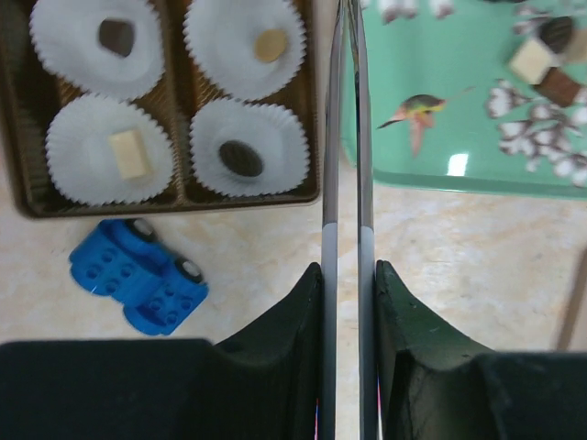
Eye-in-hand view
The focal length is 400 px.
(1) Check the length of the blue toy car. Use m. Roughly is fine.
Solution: Approximately 0.09 m.
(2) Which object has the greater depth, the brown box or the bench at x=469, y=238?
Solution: Probably the bench.
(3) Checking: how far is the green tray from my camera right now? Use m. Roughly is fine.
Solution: The depth is 0.34 m.
